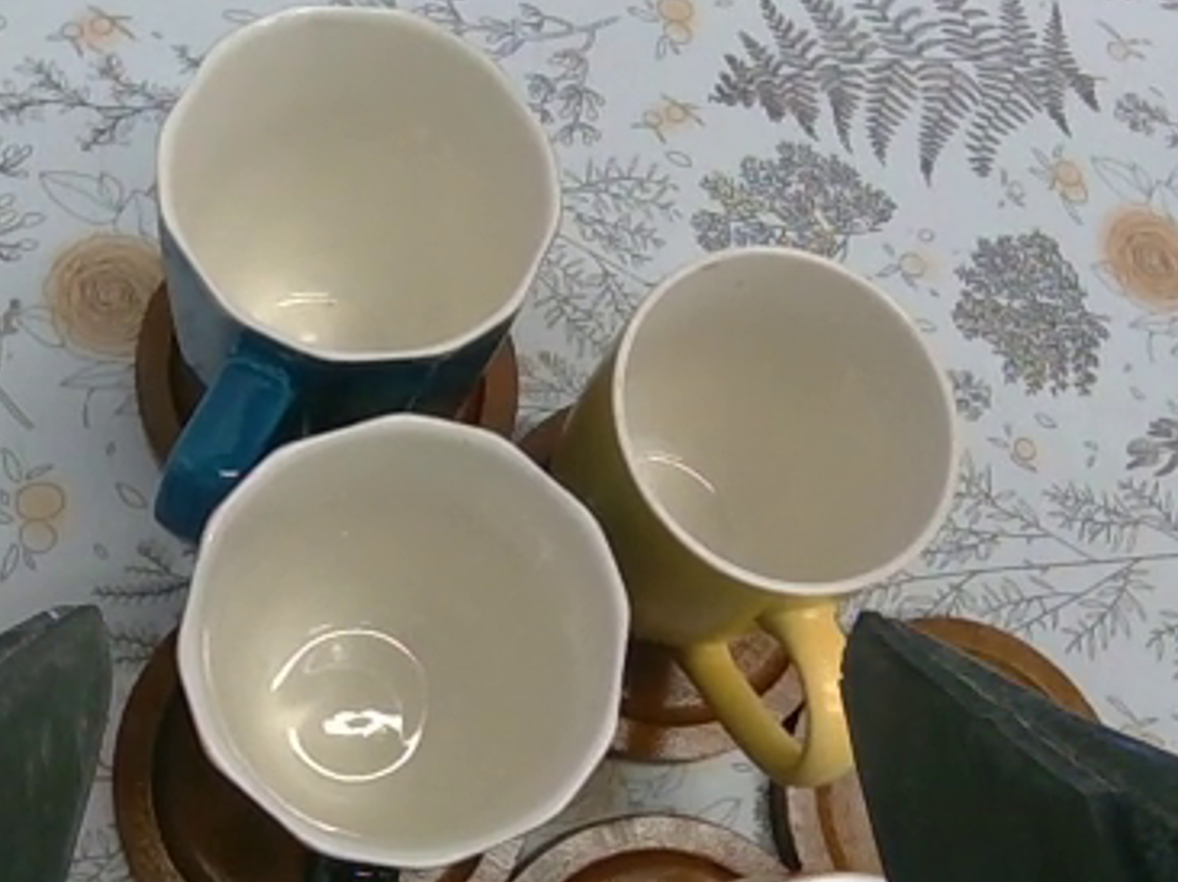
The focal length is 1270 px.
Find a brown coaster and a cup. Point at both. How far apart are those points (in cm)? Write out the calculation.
Brown coaster: at (619, 873), depth ~ 33.6 cm
Cup: at (761, 439), depth ~ 31.9 cm
Offset in the image plane ~ 12.0 cm
Depth offset = 33.6 - 31.9 = 1.7 cm
Distance = sqrt(offset in the image plane**2 + depth offset**2) = sqrt(12.0**2 + 1.7**2) = 12.1 cm
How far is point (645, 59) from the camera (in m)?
0.431
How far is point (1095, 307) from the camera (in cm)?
43.9
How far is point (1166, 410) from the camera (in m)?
0.432
